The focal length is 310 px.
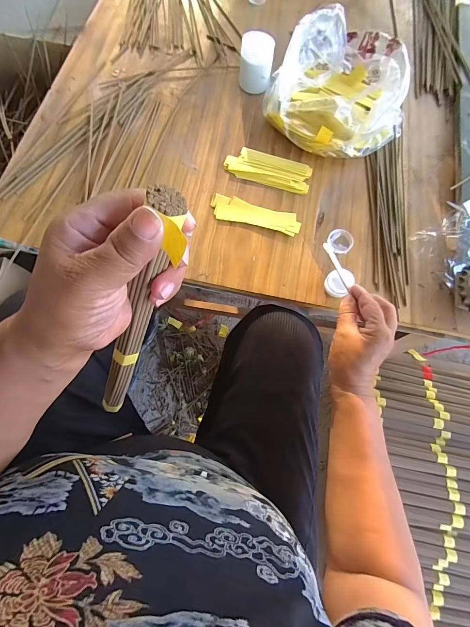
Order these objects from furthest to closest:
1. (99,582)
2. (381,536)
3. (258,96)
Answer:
(258,96), (381,536), (99,582)

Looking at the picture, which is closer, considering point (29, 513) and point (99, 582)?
point (99, 582)

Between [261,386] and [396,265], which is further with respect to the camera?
[396,265]

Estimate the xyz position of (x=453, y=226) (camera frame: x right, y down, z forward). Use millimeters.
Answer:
(334, -133, 468)

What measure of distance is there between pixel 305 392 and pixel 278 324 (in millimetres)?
96

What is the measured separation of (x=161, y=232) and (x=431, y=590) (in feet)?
2.897

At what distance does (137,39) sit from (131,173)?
311 millimetres

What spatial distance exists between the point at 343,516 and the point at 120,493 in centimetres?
22.4

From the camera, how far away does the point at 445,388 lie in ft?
2.668

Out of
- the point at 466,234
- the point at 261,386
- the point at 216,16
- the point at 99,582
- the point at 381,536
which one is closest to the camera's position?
the point at 99,582

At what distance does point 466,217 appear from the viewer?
1.444 ft

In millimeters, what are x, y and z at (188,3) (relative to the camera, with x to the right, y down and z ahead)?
(-93, -626, 617)

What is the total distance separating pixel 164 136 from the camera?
51.1cm

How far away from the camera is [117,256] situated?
5.92 inches

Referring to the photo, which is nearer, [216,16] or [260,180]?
[260,180]

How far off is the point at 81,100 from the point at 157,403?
66.0 centimetres

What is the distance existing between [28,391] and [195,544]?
0.149 m

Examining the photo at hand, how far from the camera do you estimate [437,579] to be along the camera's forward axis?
61.5cm

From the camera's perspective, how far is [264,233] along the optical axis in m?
0.466

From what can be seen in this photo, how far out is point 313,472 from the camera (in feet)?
1.319

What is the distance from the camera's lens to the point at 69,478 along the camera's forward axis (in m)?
0.219

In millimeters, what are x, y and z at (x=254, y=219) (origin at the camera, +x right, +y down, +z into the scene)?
(30, -144, 472)

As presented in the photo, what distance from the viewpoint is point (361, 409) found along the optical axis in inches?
12.86
